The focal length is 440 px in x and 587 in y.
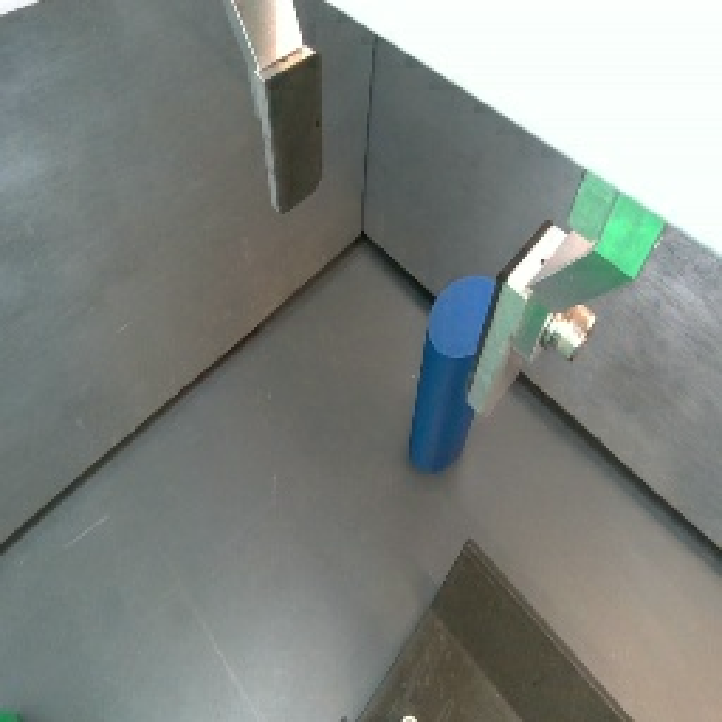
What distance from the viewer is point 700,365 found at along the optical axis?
28.1cm

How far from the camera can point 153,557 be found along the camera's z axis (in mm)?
283

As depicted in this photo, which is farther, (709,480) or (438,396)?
(709,480)

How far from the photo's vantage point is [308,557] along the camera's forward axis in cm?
28.3

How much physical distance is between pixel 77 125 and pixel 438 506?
1.010 ft

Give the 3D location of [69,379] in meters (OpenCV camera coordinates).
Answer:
(-0.191, 0.008, 0.295)

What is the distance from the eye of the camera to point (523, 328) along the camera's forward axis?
0.325 feet

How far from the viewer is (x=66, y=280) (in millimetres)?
291

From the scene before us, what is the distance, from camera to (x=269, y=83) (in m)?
0.116

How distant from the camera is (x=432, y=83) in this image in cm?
38.1

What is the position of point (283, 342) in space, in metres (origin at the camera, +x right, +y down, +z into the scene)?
(-0.057, -0.013, 0.364)

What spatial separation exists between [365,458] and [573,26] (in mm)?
266

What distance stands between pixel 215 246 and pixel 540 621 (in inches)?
11.35

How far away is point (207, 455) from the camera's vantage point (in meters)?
0.316

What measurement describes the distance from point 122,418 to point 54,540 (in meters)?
0.071

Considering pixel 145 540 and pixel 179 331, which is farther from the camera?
pixel 179 331

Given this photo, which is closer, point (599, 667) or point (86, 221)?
point (599, 667)

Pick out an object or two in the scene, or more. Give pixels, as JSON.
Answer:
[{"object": "thick bright green board", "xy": [616, 232]}]
